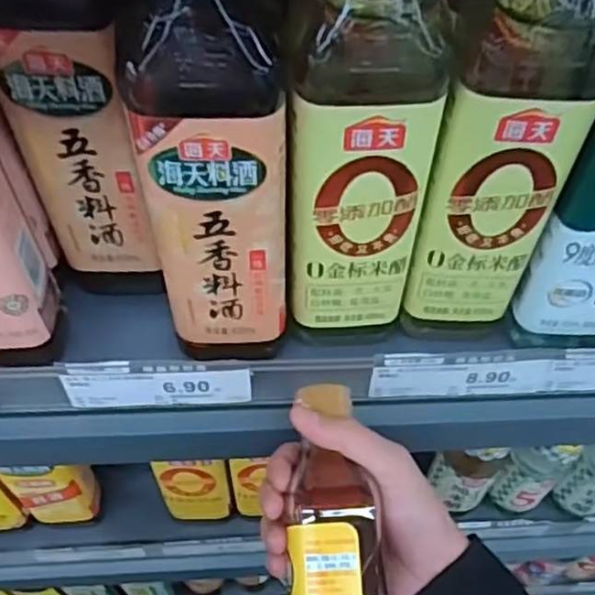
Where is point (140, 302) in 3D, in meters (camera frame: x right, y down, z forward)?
(-0.099, 0.007, 0.455)

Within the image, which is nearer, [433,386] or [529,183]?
[529,183]

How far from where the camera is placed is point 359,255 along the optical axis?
361mm

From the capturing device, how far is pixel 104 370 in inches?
14.50

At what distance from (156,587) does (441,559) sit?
0.62 metres

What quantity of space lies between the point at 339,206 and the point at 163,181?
79mm

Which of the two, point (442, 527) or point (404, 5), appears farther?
point (442, 527)

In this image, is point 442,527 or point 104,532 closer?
point 442,527

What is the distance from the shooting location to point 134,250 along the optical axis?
0.41m

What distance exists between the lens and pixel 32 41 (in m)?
0.32

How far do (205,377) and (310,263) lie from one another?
0.277 feet

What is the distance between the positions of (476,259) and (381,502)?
0.14m

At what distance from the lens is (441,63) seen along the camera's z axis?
0.29 meters

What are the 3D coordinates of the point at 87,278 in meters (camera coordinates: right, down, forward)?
(-0.127, -0.008, 0.442)

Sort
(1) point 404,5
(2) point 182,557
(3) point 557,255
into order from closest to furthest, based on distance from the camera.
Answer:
(1) point 404,5, (3) point 557,255, (2) point 182,557

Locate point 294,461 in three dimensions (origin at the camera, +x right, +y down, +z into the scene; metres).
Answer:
(-0.001, 0.088, 0.361)

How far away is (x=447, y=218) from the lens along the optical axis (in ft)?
1.14

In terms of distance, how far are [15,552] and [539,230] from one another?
0.55 m

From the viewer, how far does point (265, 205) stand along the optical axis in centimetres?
32.2

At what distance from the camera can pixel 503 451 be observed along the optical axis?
57.7 centimetres

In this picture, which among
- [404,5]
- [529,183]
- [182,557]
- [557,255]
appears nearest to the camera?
[404,5]

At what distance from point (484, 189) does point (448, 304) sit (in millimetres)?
82

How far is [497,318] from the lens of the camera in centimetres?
40.5
